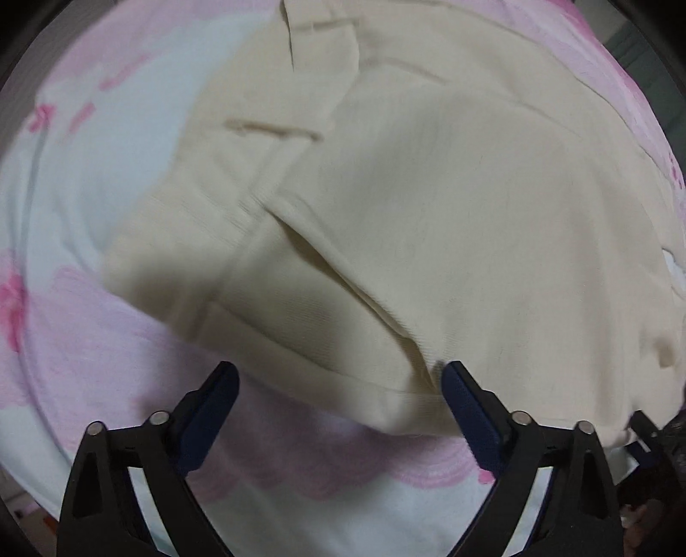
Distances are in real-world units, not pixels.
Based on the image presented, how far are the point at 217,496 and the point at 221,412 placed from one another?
69 millimetres

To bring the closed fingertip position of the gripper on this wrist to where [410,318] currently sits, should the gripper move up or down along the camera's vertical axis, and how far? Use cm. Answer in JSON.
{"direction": "up", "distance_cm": 2.3}

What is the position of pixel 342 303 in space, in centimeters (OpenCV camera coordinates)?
(0.2, 0.5, 10.7)

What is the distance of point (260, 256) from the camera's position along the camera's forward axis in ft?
0.36

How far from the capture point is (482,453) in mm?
62

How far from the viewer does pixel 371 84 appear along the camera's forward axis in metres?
0.12

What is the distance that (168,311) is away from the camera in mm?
104

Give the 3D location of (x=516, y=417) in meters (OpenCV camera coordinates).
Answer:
(0.055, 0.039, 0.062)

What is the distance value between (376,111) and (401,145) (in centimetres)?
2.7

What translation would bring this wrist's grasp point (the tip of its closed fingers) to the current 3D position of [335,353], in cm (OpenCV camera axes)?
(-0.1, -0.9, -2.6)

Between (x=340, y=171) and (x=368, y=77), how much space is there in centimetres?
7.6

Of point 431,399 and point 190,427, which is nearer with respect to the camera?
point 190,427

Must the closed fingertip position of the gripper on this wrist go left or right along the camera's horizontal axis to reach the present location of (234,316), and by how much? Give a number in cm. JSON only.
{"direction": "left", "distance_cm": 4.3}

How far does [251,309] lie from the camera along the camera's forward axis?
10.5 cm

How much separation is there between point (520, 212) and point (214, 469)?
0.21 meters

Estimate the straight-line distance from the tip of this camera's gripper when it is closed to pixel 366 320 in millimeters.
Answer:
34

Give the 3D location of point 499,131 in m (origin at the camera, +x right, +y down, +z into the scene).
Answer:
(0.099, -0.098, 0.118)

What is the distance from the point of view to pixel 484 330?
0.362ft

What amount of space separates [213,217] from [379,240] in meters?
0.07

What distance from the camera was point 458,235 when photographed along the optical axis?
0.374 feet

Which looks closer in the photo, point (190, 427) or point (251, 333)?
point (190, 427)

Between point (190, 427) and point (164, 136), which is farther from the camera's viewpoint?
point (164, 136)

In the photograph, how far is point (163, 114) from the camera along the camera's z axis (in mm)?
100

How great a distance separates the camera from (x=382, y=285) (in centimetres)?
10.7

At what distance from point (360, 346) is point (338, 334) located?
0.035 feet
